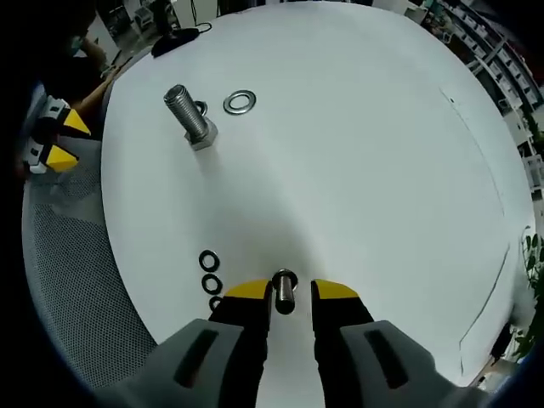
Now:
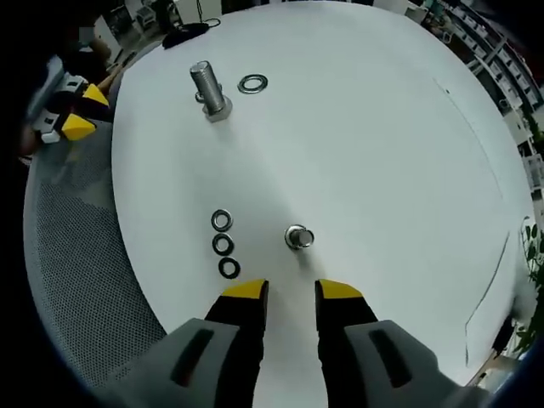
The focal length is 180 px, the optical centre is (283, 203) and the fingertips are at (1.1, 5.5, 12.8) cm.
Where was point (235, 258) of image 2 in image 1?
[217, 276]
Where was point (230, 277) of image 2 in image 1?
[213, 293]
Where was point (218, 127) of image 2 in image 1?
[203, 155]
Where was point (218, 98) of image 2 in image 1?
[200, 124]
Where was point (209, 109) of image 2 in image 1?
[192, 136]
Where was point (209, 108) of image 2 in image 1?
[192, 135]
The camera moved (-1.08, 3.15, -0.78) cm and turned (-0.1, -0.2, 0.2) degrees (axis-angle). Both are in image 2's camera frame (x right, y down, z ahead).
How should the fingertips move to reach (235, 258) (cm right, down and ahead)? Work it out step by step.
Same point in image 1: (217, 276)
Lens distortion: too large to triangulate
Depth by eye ~ 14.2 cm
Right of the camera ~ -4.1 cm
Down from the camera ~ 4.7 cm
Offset = (right, down, depth) - fingertips = (-4.1, 4.7, 14.2) - (1.1, 5.5, 12.8) = (-5.2, -0.8, 1.4) cm
Is that point where the fingertips would close? no
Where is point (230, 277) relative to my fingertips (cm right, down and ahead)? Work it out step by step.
Same point in image 1: (213, 293)
Lens distortion: too large to triangulate
Depth by eye ~ 13.9 cm
Right of the camera ~ -4.5 cm
Down from the camera ~ 6.4 cm
Offset = (right, down, depth) - fingertips = (-4.5, 6.4, 13.9) - (1.1, 5.5, 12.8) = (-5.6, 0.9, 1.1) cm
Is that point where the fingertips would close? no
